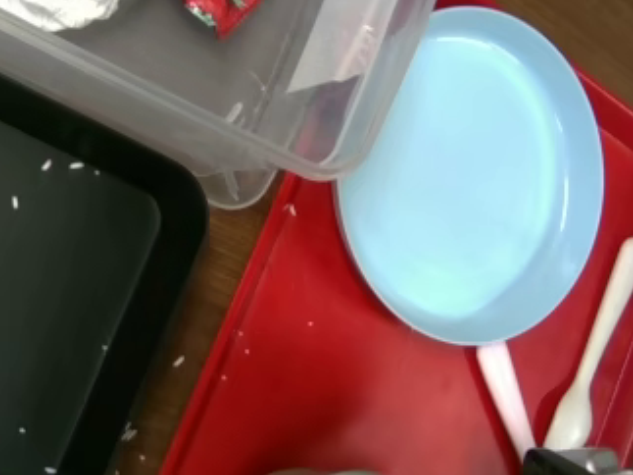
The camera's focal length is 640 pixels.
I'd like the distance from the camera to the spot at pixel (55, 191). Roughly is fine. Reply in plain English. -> The depth is 28 cm.
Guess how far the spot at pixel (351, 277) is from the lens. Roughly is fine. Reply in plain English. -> It's roughly 35 cm from the lens.
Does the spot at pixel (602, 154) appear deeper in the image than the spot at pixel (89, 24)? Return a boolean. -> True
